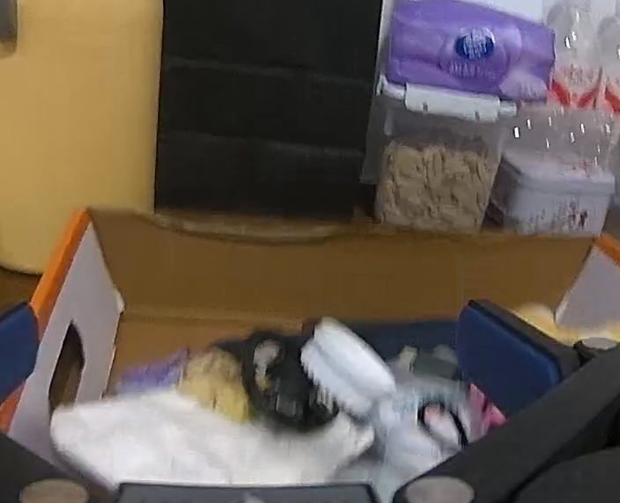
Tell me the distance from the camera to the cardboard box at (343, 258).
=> Roughly 387mm from the viewpoint.
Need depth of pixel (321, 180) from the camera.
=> About 554mm.
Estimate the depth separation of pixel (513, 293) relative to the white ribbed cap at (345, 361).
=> Looks like 158mm.
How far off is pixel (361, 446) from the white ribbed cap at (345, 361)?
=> Estimated: 35mm.
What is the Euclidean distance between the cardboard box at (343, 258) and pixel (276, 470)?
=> Roughly 185mm.
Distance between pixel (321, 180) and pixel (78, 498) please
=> ~500mm
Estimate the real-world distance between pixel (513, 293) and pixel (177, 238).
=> ~217mm
